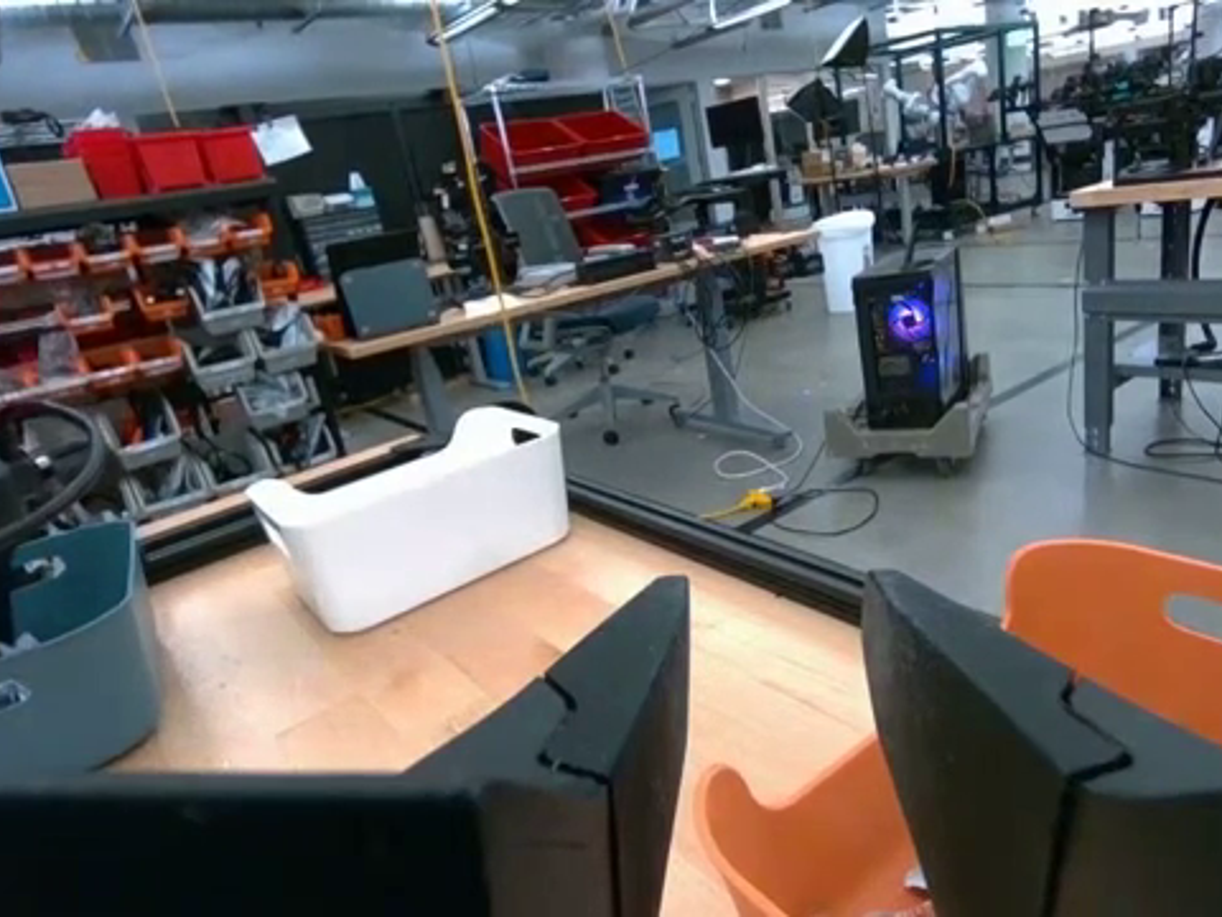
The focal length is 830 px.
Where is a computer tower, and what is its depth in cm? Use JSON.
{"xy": [907, 296], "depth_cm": 258.2}
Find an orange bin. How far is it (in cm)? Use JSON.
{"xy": [810, 854], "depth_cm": 26.3}
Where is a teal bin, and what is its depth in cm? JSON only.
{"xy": [42, 711], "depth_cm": 40.4}
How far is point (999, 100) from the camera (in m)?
4.861
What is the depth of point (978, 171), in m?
5.177
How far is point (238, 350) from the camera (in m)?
2.568
